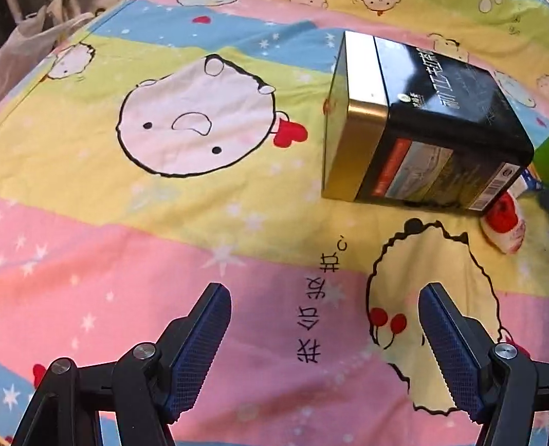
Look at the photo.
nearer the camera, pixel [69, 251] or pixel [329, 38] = pixel [69, 251]
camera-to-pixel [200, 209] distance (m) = 0.223
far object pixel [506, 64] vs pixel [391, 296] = pixel [506, 64]
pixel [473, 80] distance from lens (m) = 0.203
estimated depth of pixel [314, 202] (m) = 0.240
